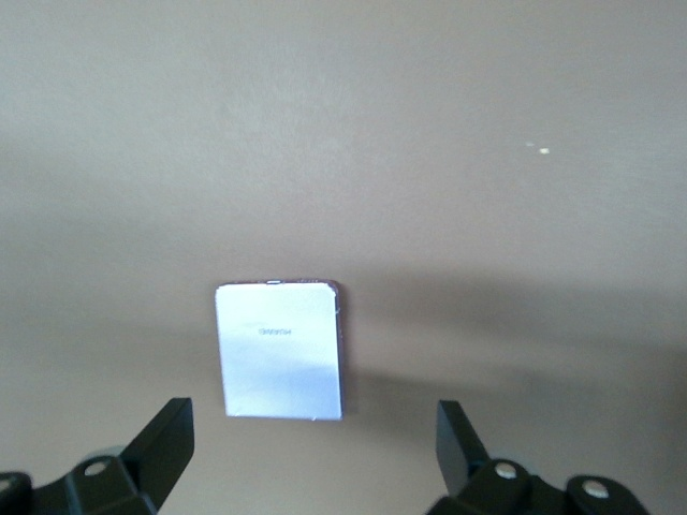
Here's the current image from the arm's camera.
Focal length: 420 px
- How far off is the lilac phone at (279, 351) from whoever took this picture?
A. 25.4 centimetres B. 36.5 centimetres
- A
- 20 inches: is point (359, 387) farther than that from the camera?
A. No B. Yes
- A
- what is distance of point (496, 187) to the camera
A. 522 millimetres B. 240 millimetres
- B
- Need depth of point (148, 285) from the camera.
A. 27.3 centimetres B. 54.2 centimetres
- A
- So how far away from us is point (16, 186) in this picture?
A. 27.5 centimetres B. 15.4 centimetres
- A
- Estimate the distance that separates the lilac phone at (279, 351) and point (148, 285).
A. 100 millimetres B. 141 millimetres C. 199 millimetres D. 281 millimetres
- A
